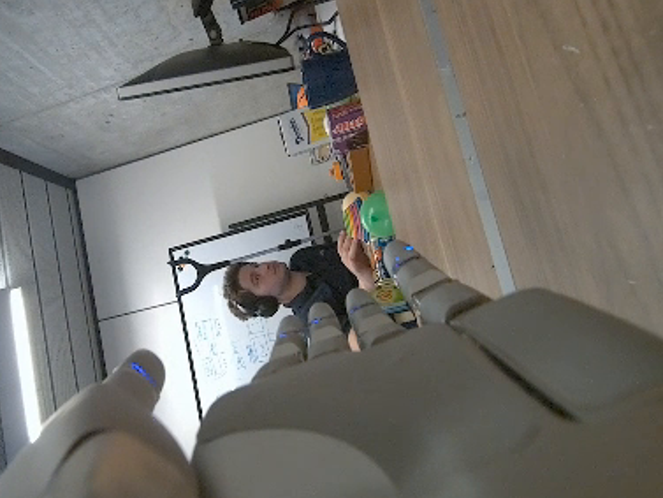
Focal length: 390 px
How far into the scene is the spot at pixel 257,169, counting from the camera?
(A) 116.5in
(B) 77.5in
(A) 116.5in
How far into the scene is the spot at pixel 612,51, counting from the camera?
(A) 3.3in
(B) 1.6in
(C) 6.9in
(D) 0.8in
(C) 6.9in
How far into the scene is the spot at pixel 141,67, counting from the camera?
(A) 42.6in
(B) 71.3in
(B) 71.3in
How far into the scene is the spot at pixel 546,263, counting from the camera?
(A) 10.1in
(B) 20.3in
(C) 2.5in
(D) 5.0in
(A) 10.1in
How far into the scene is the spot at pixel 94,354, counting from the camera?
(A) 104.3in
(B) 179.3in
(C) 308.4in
(A) 104.3in
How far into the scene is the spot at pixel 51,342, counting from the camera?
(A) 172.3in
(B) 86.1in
(B) 86.1in
